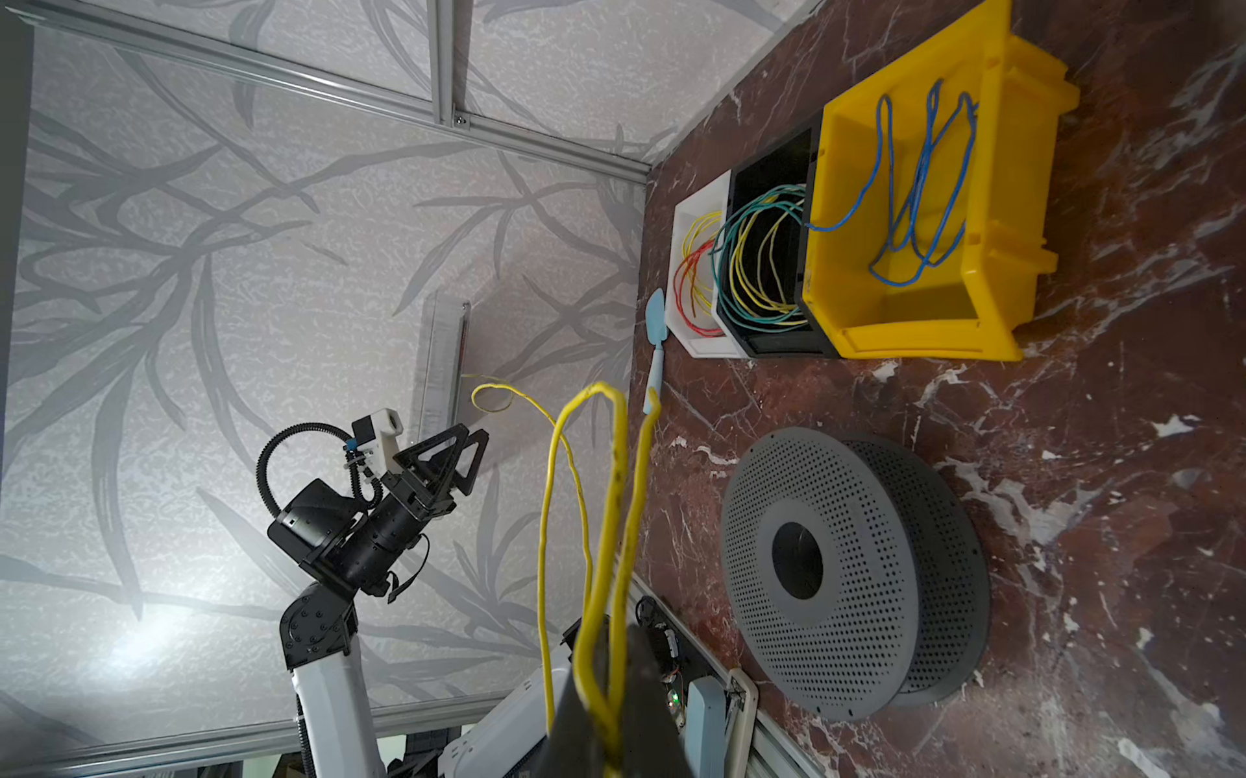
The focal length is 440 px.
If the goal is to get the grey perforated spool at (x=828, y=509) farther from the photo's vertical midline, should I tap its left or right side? left
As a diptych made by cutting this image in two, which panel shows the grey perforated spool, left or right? right
